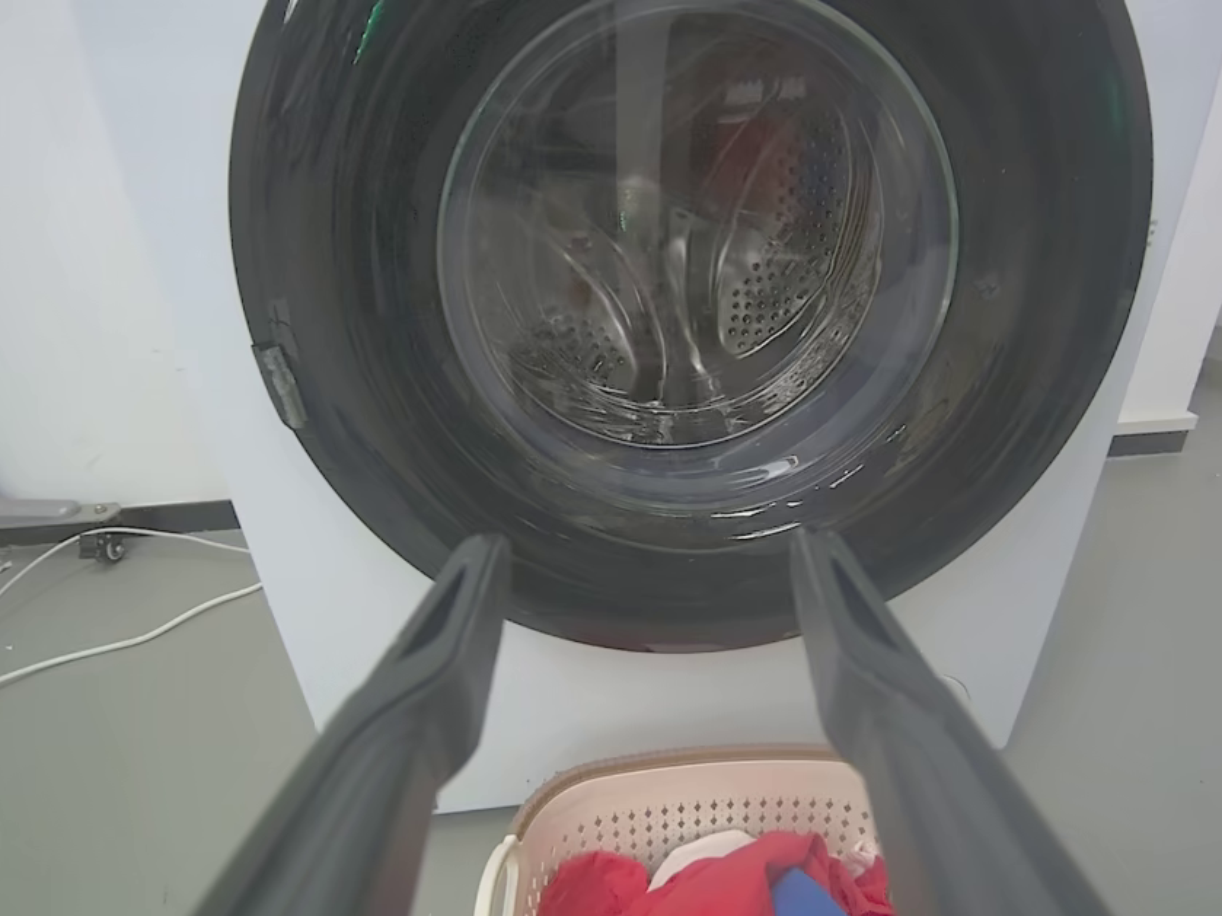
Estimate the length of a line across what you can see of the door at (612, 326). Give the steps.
Actual size ≈ 48.0 cm
Edges: (249, 326), (1120, 326)
Size in pixels = 1120 − 249 = 871 px
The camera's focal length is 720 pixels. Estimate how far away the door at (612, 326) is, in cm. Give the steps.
Depth = focal length × actual size ÷ size in pixels = 720 × 48.0 ÷ 871 = 39.7 cm
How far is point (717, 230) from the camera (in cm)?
44.6
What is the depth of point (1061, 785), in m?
0.675
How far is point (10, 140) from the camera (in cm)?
80.1
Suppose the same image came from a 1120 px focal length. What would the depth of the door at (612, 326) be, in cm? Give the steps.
Depth = focal length × actual size ÷ size in pixels = 1120 × 48.0 ÷ 871 = 61.7 cm
